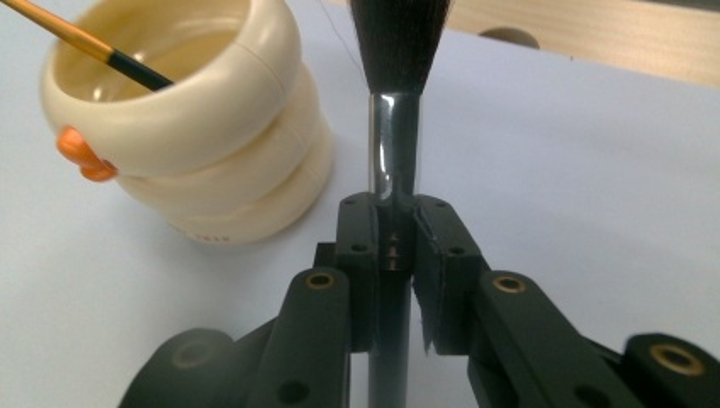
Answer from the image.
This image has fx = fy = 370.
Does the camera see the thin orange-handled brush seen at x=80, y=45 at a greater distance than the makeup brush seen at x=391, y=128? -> yes
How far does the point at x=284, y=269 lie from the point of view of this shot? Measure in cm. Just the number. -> 19.0
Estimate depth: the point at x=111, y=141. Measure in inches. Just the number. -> 4.8
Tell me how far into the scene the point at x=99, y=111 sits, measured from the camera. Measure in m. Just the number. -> 0.119
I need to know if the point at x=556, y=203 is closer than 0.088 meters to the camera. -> no
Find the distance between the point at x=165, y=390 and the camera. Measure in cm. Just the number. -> 5.0
